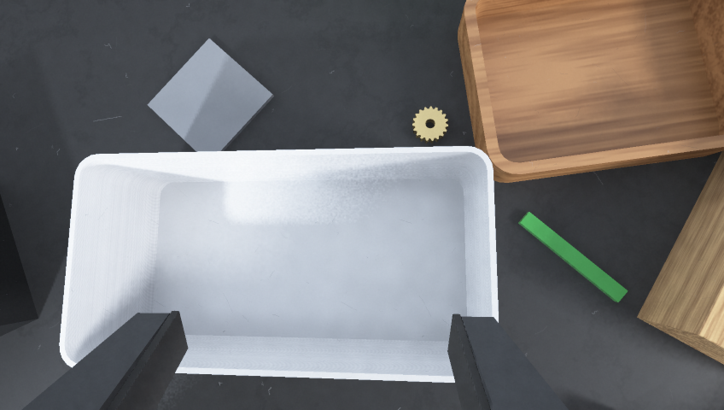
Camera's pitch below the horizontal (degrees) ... 81 deg
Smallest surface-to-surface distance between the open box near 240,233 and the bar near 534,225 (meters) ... 0.034 meters
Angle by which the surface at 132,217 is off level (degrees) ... 90 deg
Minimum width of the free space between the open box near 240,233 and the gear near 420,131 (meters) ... 0.023 meters
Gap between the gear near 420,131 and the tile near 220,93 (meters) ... 0.107 meters
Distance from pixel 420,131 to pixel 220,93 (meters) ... 0.154 meters
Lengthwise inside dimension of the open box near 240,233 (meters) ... 0.224 meters
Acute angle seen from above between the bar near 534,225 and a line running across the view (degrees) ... 41 deg
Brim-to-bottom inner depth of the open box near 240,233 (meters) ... 0.075 meters
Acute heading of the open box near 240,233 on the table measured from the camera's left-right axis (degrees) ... 0 deg
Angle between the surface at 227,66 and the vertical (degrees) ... 90 deg
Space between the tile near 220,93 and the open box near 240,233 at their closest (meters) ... 0.011 meters
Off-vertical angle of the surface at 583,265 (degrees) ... 90 deg
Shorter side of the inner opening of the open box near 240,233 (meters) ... 0.111 meters
